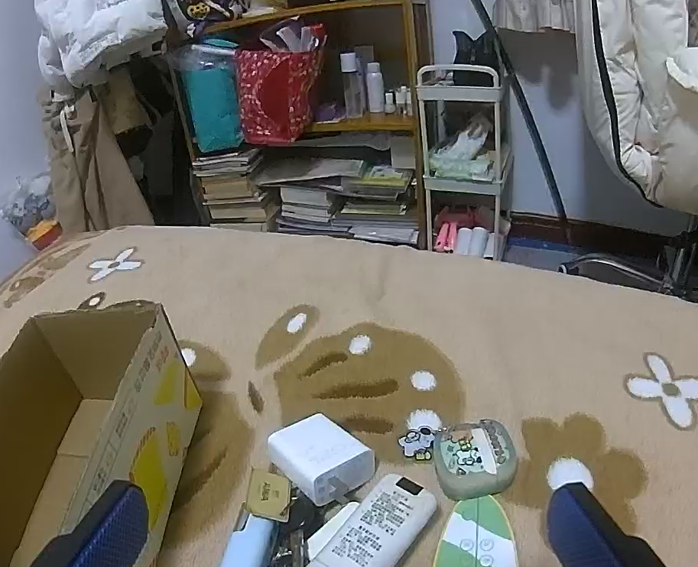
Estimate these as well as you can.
Compare the depth of the cardboard box at (43, 453) and the tan flower-patterned blanket at (693, 529). Which is farther?
A) the cardboard box
B) the tan flower-patterned blanket
-> A) the cardboard box
Give the 3D distance separating the rounded grey-green cartoon case at (471, 453) and the tan flower-patterned blanket at (693, 529).
A) 9.3 centimetres
B) 4.8 centimetres
C) 34.5 centimetres
D) 17.9 centimetres
-> D) 17.9 centimetres
Is point (141, 213) farther from the camera than the white square plug charger at (322, 453), or is it the other way around?
A) point (141, 213)
B) the white square plug charger at (322, 453)
-> A) point (141, 213)
How far apart, point to point, are the white square plug charger at (322, 453) and the cardboard box at (43, 453)?
A) 53.6 centimetres
B) 36.9 centimetres
C) 25.4 centimetres
-> C) 25.4 centimetres
Could you estimate how far the rounded grey-green cartoon case at (471, 453) is from the camera?
A) 15.1 centimetres
B) 29.2 centimetres
-> B) 29.2 centimetres
What is the depth value of point (115, 59)?
A) 198.6 centimetres
B) 51.6 centimetres
C) 389.8 centimetres
D) 101.2 centimetres
-> D) 101.2 centimetres
How far off is point (346, 389) from whoever took this picture?
A) 38.6 centimetres
B) 26.9 centimetres
-> A) 38.6 centimetres
which is deeper point (381, 558) or point (271, 422)
A) point (381, 558)
B) point (271, 422)
-> B) point (271, 422)
